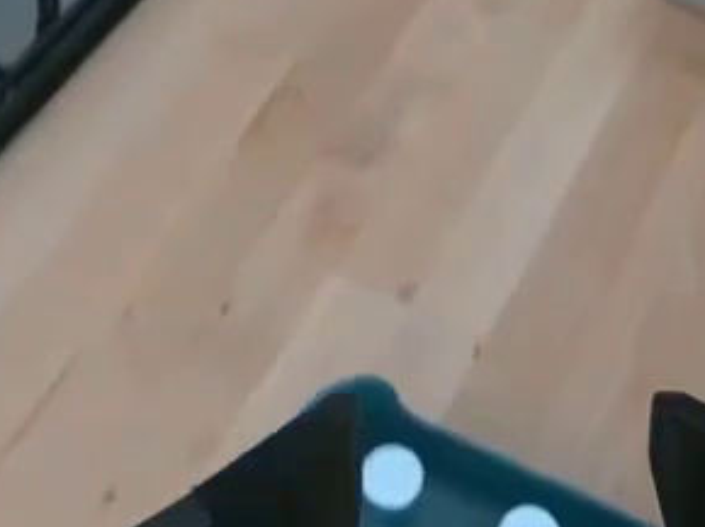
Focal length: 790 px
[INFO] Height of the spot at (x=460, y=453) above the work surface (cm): 4
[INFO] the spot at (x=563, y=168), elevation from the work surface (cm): 0
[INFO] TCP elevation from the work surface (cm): 29
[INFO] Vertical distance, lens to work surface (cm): 40
